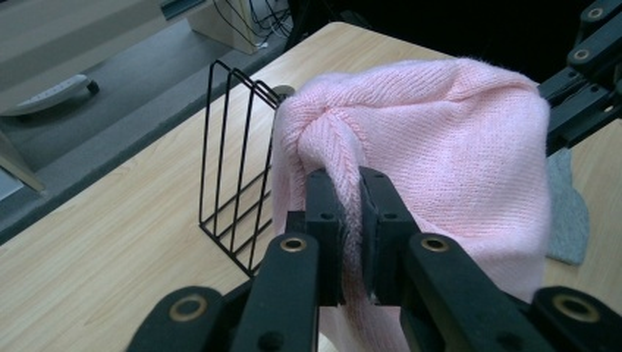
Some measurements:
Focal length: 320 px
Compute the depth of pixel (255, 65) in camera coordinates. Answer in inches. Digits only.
65.4
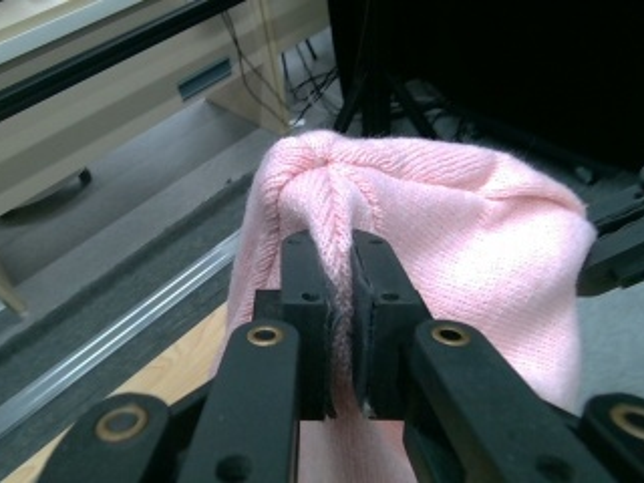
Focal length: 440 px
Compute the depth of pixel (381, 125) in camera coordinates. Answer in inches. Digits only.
65.4
